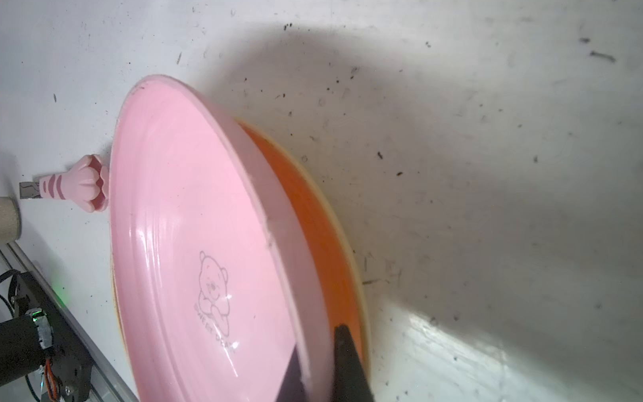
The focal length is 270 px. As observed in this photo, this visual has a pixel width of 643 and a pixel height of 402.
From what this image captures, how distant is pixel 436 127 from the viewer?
4.26 inches

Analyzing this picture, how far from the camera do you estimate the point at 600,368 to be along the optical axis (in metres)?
0.093

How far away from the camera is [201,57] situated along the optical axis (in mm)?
172

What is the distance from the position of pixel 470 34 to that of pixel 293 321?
0.113m

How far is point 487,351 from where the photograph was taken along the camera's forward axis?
11.0cm

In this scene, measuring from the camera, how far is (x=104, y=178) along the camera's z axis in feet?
0.725

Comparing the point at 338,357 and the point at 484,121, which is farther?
the point at 484,121

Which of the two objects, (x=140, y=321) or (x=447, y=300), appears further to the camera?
(x=140, y=321)

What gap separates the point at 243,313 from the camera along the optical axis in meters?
0.138

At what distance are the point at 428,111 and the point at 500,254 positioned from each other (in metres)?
0.060

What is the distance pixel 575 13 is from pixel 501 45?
21 mm

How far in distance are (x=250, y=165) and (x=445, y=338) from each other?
107 mm

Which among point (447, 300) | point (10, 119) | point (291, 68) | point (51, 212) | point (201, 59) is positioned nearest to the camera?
point (447, 300)

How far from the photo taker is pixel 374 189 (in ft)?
0.408

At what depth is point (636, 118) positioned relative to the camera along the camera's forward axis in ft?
0.266

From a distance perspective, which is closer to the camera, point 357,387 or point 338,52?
point 357,387

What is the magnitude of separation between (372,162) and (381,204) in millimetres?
18

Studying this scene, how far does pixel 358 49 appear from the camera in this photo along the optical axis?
120 mm

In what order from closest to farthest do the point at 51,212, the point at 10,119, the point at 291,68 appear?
the point at 291,68 < the point at 51,212 < the point at 10,119

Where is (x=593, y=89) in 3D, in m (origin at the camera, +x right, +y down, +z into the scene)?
(0.089, -0.034, 0.085)

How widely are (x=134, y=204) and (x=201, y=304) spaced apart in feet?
0.246

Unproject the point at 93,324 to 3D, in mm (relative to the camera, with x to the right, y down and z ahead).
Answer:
(-244, 122, 295)

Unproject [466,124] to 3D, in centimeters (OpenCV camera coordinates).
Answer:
(5.7, -2.9, 10.3)
